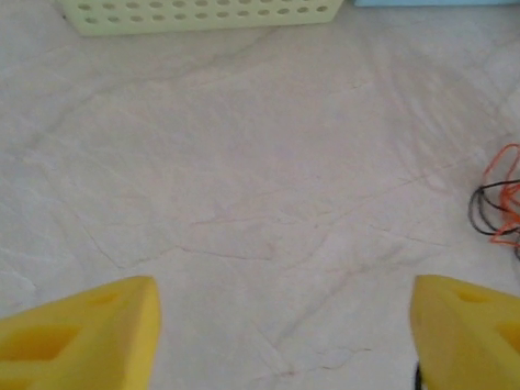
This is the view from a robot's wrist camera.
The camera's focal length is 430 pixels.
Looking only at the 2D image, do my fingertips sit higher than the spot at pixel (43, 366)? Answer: Yes
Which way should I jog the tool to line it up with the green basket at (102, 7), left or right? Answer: Left
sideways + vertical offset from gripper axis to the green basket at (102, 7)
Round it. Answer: Left by 11 centimeters / up by 3 centimeters
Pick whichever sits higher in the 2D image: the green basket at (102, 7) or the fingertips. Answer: The green basket at (102, 7)
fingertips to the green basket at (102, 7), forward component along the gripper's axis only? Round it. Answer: 21 centimeters
